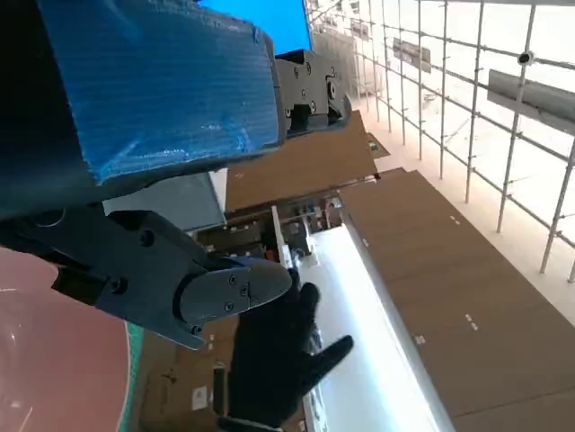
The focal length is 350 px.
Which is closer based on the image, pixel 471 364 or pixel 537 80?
pixel 471 364

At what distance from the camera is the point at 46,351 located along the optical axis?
0.328m

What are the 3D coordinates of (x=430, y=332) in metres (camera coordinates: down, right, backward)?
(0.691, 0.873, -2.118)

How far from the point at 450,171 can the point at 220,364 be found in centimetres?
307.5

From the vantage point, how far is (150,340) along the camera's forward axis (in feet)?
7.038

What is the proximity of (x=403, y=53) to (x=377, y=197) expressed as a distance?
200.2 cm

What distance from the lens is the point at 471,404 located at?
175.5 cm

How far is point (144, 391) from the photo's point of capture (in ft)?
6.412

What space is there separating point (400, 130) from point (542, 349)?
3.298 meters

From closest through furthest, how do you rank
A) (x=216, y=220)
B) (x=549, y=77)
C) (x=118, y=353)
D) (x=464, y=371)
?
(x=118, y=353)
(x=216, y=220)
(x=464, y=371)
(x=549, y=77)

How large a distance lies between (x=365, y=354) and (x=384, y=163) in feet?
7.605

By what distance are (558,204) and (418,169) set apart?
1.586 m

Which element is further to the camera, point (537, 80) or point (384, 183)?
point (384, 183)

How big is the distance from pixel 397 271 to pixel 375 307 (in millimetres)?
490

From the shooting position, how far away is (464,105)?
10.815ft

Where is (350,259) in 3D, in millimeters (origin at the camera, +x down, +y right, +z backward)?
(398, 618, -3389)

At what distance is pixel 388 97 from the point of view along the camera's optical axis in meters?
4.533

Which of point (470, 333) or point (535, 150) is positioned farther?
point (535, 150)

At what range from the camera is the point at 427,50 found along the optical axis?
11.978 feet

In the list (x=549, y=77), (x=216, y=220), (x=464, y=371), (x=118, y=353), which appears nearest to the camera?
(x=118, y=353)

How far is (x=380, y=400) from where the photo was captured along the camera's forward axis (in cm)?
231.7

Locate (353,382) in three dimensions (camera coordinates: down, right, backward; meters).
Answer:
(1.149, 0.468, -2.447)

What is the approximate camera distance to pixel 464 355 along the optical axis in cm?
195.6
